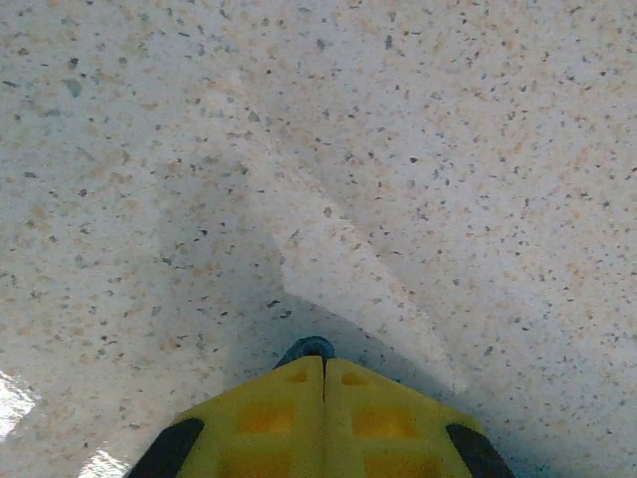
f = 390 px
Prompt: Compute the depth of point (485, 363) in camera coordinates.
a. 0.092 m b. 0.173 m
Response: b

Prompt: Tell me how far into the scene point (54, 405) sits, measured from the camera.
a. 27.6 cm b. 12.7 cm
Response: b

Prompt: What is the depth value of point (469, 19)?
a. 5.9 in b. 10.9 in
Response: a

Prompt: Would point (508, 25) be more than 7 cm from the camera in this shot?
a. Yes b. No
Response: a

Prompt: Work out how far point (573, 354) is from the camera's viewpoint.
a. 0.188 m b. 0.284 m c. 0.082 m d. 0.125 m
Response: a

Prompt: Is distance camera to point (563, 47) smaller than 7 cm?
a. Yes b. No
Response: b

